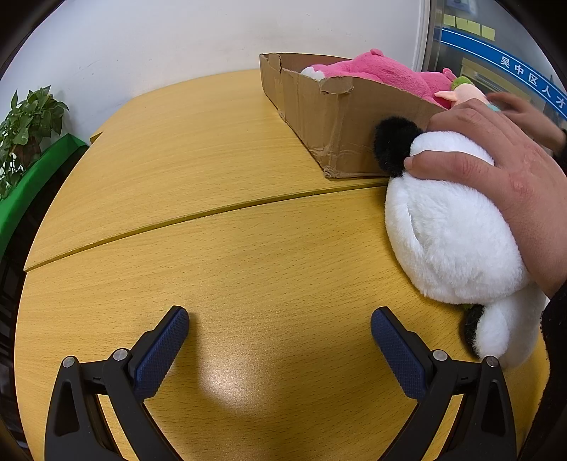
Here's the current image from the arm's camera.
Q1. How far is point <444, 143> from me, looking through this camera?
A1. The camera is 9.9 centimetres from point <444, 143>.

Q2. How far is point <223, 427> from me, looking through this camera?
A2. The camera is 8.1 centimetres from point <223, 427>.

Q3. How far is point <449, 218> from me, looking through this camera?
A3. The camera is 9.3 centimetres from point <449, 218>.

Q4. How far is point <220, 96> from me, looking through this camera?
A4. The camera is 36.7 centimetres from point <220, 96>.

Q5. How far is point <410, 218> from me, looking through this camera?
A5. The camera is 11.8 centimetres from point <410, 218>.

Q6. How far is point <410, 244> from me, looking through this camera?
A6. The camera is 11.8 centimetres from point <410, 244>.

